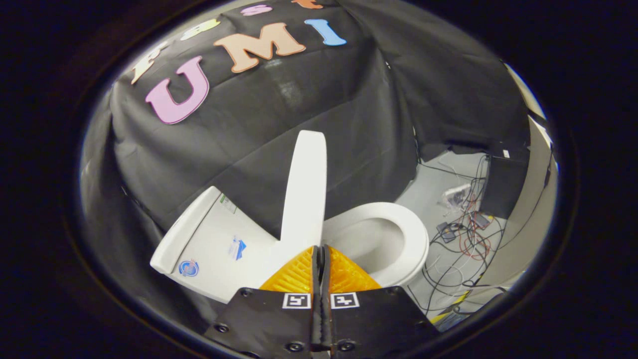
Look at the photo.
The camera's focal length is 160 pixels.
I need the actual distance from the surface at (x=385, y=223) to the white cistern @ (x=209, y=244), not the on-screen one. Report lengths in centimetres.
=> 47.2 cm
Estimate the camera's range to the surface at (x=385, y=223). Report lengths in centimetres.
=> 44.3 cm
Estimate how far from the lens the white cistern @ (x=209, y=244) is. Report lengths in centimetres.
=> 28.7 cm
Please report the distance between the lens and the surface at (x=412, y=243). Report lengths in centimetres.
=> 30.6 cm
Camera-to-surface at (x=296, y=123) range in centimetres?
=> 64.3 cm
Please identify which of the surface at (x=364, y=239) and the surface at (x=259, y=214) is nearest the camera.
=> the surface at (x=364, y=239)
As seen in the photo, which lies farther from the camera: the surface at (x=343, y=192) or the surface at (x=328, y=101)?
=> the surface at (x=343, y=192)
distance the surface at (x=259, y=214) and the surface at (x=364, y=239)
Report lengths in centimetres.
=> 46.5 cm
